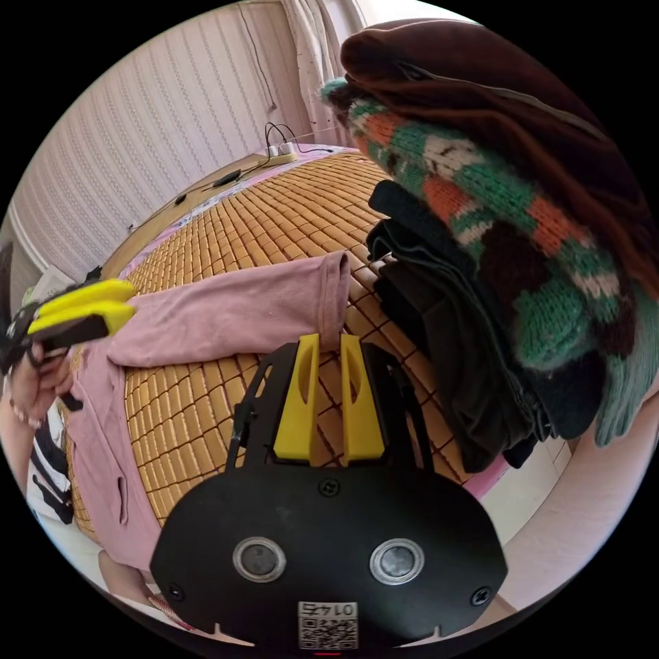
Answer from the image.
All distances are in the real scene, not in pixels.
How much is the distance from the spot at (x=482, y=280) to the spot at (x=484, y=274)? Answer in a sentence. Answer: Measured point to point, the spot at (x=482, y=280) and the spot at (x=484, y=274) are 5 mm apart.
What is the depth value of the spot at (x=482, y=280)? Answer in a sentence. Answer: From where the picture was taken, the spot at (x=482, y=280) is about 82 mm away.
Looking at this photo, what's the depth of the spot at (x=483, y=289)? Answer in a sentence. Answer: From the lens, the spot at (x=483, y=289) is about 84 mm away.
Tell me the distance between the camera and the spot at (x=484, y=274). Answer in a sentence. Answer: The camera is separated from the spot at (x=484, y=274) by 78 mm.
